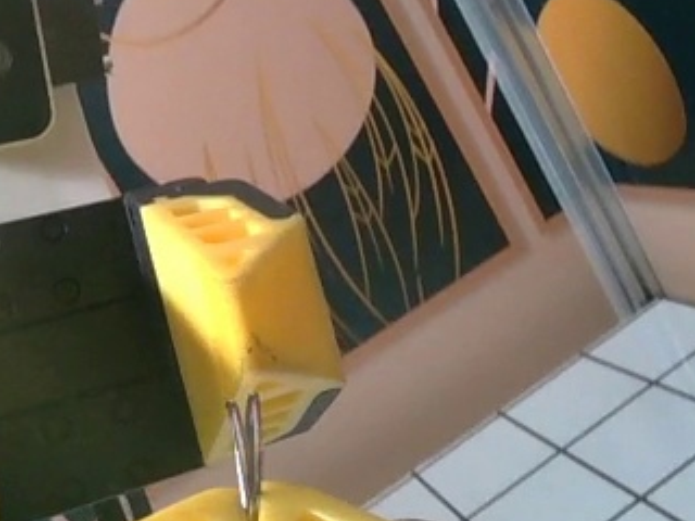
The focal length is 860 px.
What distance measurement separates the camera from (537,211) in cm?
90.1

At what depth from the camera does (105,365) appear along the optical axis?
0.196 metres

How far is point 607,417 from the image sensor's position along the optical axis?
2.487 ft

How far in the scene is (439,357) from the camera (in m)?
0.886

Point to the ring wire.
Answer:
(244,448)

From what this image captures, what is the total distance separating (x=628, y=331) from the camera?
0.862 meters

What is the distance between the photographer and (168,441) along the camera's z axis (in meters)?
0.200

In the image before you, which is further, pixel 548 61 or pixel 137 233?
pixel 548 61

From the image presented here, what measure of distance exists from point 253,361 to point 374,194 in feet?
2.348

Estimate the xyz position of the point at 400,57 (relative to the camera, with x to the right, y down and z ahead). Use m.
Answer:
(0.050, -0.196, 0.833)

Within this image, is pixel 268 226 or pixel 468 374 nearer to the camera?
pixel 268 226

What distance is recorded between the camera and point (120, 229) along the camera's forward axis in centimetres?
20.0

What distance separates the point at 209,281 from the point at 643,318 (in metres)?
0.789

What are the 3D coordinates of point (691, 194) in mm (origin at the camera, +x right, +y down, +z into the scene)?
(298, -59, 791)

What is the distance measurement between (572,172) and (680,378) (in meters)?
0.232

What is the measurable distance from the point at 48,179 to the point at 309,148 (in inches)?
24.57

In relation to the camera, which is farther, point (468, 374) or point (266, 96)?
point (468, 374)

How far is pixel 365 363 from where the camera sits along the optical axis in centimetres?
86.3
